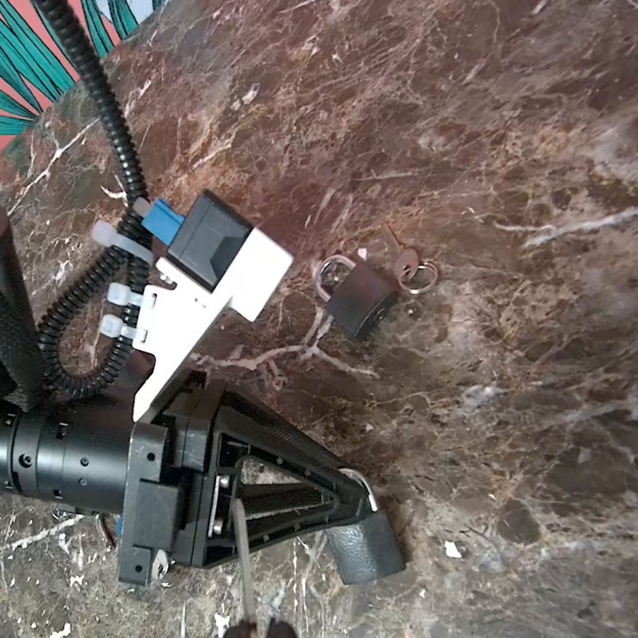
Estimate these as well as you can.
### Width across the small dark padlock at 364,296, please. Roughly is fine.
roughly 3 cm

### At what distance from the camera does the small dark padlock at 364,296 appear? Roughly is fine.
Somewhere near 25 cm.

